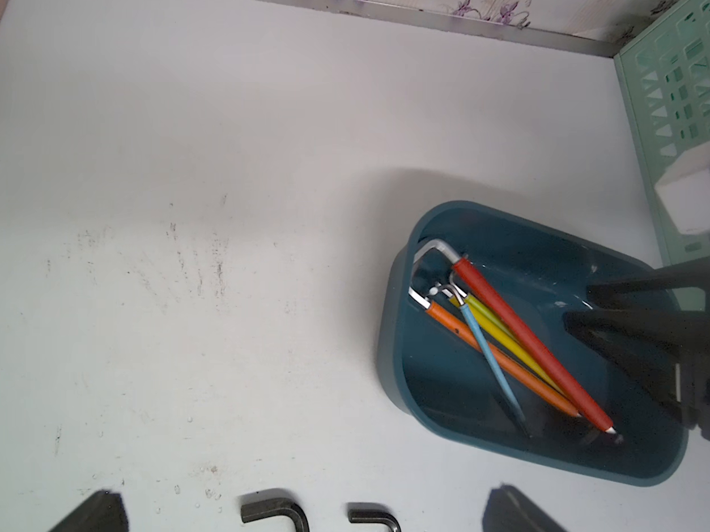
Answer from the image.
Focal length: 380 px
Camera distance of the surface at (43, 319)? The image puts the surface at (43, 319) at a depth of 24.9 centimetres.
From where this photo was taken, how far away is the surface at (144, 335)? The camera is separated from the surface at (144, 335) by 26.8 centimetres.
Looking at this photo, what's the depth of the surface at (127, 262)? Measured from the camera, the surface at (127, 262) is 27.7 centimetres away.
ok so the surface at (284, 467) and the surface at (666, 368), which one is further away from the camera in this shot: Checking the surface at (284, 467) against the surface at (666, 368), the farther from the camera turns out to be the surface at (284, 467).
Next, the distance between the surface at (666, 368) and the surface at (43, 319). In the real scene, the surface at (666, 368) and the surface at (43, 319) are separated by 39.8 centimetres, point to point.
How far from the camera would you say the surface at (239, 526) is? Judging by eye, the surface at (239, 526) is 25.7 centimetres from the camera.
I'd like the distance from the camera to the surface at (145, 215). Measured from the camera, the surface at (145, 215) is 29.1 centimetres away.
